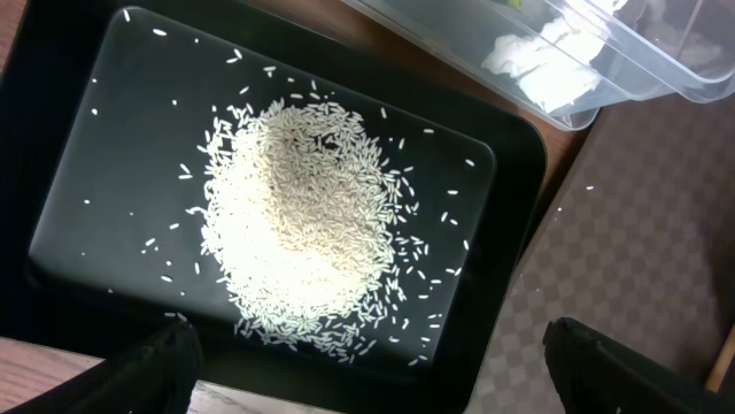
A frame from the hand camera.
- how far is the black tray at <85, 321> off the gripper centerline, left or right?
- 15.5 cm to the left to line up with the black tray at <85, 321>.
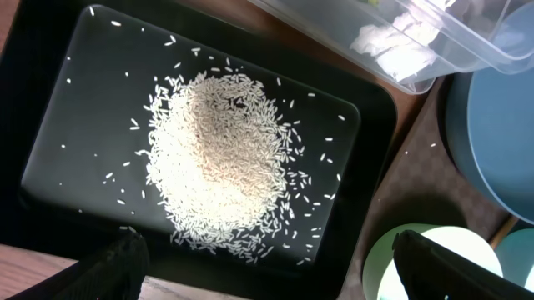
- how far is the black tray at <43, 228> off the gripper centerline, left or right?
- 16.6 cm to the left to line up with the black tray at <43, 228>.
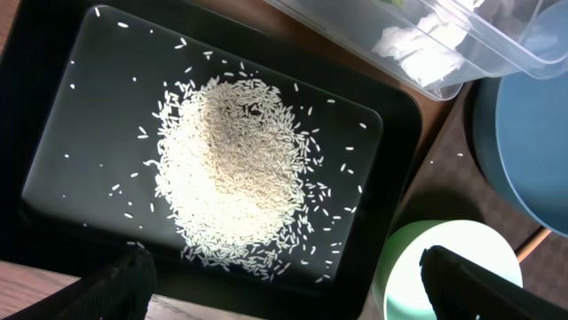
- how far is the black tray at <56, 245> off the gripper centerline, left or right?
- 16.1 cm to the left to line up with the black tray at <56, 245>.
